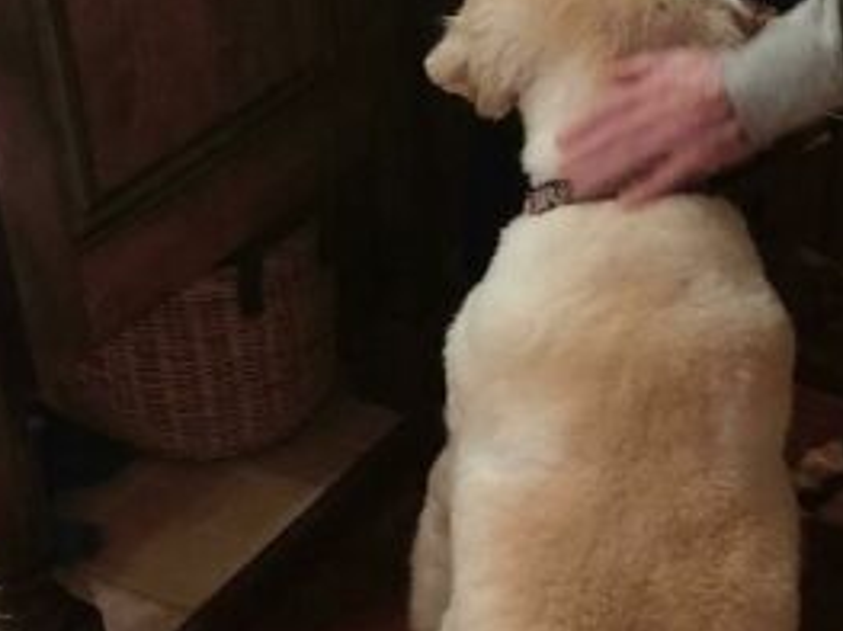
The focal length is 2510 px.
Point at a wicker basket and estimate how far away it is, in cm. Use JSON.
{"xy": [219, 360], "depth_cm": 222.0}
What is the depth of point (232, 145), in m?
1.982
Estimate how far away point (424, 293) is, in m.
2.431
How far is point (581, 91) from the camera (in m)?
1.770
